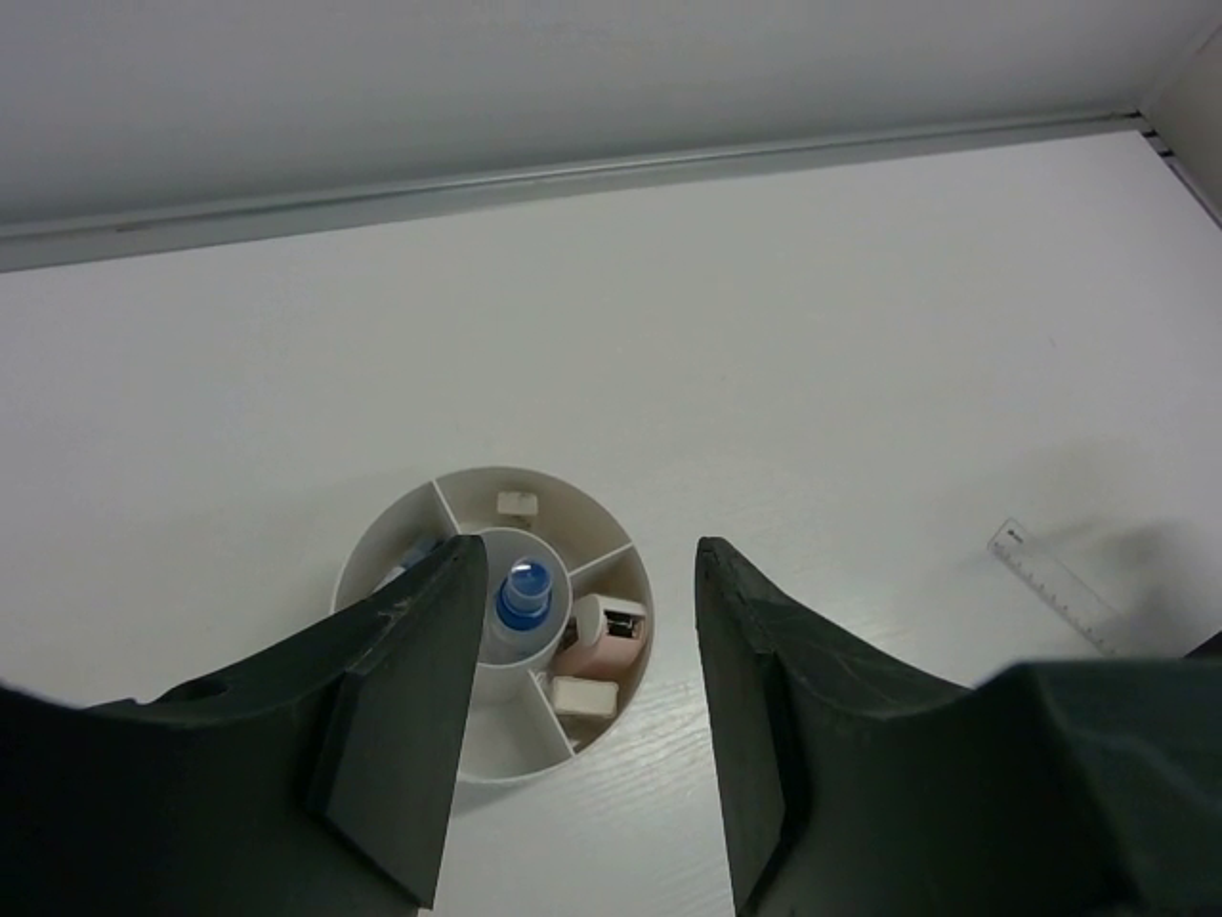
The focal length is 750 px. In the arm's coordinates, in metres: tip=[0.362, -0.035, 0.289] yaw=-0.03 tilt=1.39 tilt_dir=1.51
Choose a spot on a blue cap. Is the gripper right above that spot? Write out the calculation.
Blue cap: at (524, 597)
Spot straight below the gripper: (517, 754)
Gap right in the image: about -0.007 m
Gap up in the image: about 0.039 m
Image right, in the arm's axes = (cos(yaw), sin(yaw)) = (cos(-0.03), sin(-0.03)) = (1.000, -0.030)
Image up, in the arm's axes = (-sin(yaw), cos(yaw)) = (0.030, 1.000)
Move = gap right * image right + gap up * image up = -0.007 * (1.000, -0.030) + 0.039 * (0.030, 1.000) = (-0.006, 0.039) m
Goal = tip + move = (0.362, -0.035) + (-0.006, 0.039) = (0.356, 0.004) m
Distance to move = sqrt((-0.006)^2 + 0.039^2) = 0.039 m
Lined up (within 0.02 m)? 0.039 >= 0.02, so no
